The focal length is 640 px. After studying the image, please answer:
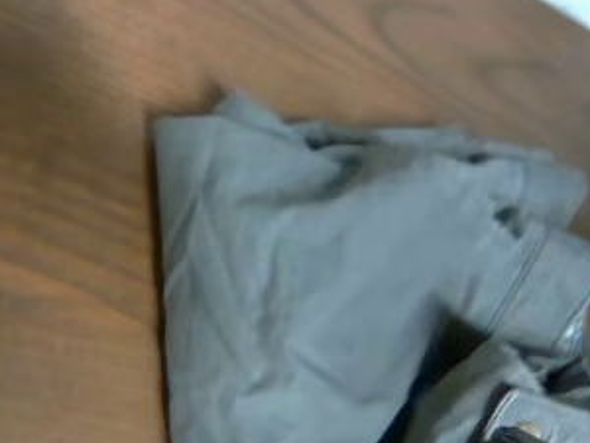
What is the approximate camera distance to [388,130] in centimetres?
42.3

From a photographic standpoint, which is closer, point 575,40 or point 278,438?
point 278,438

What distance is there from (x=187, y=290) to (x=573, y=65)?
446 millimetres

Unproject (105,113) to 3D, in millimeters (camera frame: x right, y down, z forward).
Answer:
(-96, -55, 314)

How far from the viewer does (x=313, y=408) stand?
311 mm

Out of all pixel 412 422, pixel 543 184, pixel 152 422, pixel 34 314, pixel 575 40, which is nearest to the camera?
pixel 34 314

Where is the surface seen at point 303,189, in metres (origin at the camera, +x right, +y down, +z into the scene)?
(0.003, -0.016, 0.338)

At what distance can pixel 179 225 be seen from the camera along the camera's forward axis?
305 millimetres

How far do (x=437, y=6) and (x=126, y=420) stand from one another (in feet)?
1.254

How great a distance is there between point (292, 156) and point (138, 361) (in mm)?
131

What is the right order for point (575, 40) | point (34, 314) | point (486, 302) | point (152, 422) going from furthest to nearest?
1. point (575, 40)
2. point (486, 302)
3. point (152, 422)
4. point (34, 314)

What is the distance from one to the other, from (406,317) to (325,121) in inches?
5.21

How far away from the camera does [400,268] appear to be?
0.339 meters

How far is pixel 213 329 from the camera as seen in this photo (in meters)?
0.298

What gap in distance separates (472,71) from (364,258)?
24.3 centimetres

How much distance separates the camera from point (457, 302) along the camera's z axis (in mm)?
351

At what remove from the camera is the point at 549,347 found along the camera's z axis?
1.224ft

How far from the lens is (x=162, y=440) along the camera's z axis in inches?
11.39

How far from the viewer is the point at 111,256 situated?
296 mm

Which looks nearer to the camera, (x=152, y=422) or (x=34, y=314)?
(x=34, y=314)

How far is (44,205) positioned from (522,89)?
40.4 centimetres

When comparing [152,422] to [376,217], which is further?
[376,217]

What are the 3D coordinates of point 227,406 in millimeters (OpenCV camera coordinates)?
(-32, 85, 291)
